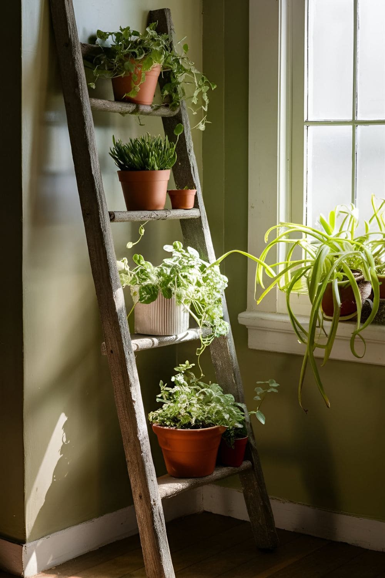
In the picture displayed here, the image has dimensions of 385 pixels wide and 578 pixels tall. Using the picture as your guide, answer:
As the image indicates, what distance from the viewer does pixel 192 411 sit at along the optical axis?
2.35 metres

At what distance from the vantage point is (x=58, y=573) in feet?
7.75

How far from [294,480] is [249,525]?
261mm

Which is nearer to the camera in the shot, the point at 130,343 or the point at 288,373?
the point at 130,343

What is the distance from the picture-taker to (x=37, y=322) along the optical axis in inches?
91.3

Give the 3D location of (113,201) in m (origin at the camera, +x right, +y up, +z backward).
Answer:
(-0.28, 0.31, -2.54)

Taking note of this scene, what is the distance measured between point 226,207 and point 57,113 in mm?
804

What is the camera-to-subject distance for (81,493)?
2.50 m

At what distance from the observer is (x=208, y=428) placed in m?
2.31

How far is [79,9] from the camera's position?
237 cm

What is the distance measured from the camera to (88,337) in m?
2.50

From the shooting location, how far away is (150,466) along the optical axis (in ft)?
7.09

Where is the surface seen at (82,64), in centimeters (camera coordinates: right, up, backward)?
(-34, 70, -222)

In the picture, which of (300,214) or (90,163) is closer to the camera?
(90,163)

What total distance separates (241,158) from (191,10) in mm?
610

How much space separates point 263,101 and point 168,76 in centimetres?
39

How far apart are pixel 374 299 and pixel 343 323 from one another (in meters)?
0.28

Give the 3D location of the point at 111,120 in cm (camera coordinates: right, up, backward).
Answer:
(-29, 59, -251)

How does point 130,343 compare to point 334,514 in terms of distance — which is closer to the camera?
point 130,343

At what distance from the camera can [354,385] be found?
254cm

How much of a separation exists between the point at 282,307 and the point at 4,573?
4.41 ft
